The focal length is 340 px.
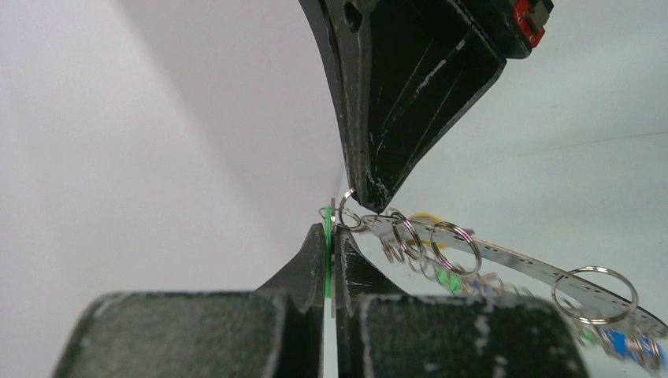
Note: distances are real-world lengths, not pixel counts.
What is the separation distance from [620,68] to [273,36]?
24.16 inches

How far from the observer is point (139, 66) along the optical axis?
0.60m

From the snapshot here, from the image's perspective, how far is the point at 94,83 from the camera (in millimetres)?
569

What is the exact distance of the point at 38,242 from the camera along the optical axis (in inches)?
20.75

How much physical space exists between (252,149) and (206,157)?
0.306ft

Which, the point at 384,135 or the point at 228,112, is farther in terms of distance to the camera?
the point at 228,112

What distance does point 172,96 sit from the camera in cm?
62.8

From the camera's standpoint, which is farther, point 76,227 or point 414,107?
point 76,227

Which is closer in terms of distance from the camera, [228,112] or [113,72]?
[113,72]

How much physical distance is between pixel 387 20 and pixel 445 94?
4.0cm

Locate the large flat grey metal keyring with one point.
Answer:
(520, 264)

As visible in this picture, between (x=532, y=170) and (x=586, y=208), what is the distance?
80 mm

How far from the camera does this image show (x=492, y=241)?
437 mm

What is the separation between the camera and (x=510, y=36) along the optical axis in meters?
0.12

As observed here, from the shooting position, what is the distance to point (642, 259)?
1.009 ft

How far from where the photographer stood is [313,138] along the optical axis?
0.78 metres

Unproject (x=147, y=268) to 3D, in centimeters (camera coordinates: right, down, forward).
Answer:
(-33.5, 14.0, 59.8)

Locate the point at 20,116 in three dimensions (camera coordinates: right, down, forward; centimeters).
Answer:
(-49.3, -11.3, 52.5)
